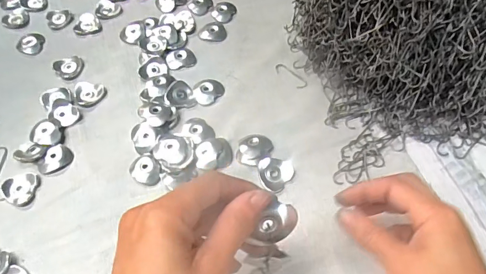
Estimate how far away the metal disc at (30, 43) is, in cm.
52.6
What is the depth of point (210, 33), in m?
0.528
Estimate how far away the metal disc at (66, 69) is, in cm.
49.6
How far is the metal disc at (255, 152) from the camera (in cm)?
42.2
